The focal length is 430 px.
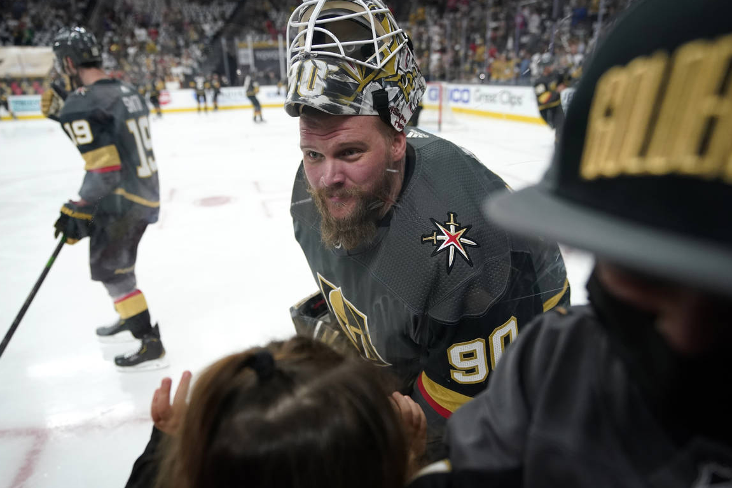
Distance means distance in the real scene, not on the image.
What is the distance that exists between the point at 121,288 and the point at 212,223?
174 cm

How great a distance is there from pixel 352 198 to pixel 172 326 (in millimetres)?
1863

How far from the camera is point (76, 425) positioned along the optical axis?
1.76 metres

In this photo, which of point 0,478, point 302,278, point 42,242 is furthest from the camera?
point 42,242

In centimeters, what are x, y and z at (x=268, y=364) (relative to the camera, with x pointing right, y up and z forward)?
(-13, -16, 57)

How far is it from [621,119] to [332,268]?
100cm

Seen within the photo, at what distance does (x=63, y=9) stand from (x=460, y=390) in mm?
23002

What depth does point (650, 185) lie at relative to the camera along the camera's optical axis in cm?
28

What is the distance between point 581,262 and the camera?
1.43 feet

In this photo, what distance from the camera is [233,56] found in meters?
14.6

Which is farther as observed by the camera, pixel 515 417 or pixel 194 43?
pixel 194 43

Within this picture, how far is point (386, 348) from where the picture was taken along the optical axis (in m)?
1.13

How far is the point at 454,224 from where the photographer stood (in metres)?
0.99

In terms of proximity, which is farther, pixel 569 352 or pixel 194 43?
pixel 194 43

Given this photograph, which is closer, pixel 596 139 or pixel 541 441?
pixel 596 139

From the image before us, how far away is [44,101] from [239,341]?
157cm

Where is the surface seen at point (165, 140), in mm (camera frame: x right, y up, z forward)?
(-3837, 1984, 8262)

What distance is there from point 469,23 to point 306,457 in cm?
1114

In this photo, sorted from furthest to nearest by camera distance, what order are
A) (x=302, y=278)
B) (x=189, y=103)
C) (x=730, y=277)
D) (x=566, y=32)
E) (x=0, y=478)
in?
(x=189, y=103) → (x=302, y=278) → (x=0, y=478) → (x=566, y=32) → (x=730, y=277)

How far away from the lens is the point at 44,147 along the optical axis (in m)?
7.52

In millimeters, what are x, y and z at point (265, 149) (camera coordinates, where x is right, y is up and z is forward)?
(-1505, 1417, 6470)

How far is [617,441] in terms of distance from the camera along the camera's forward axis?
0.37 metres

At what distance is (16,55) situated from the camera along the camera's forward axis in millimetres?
12570
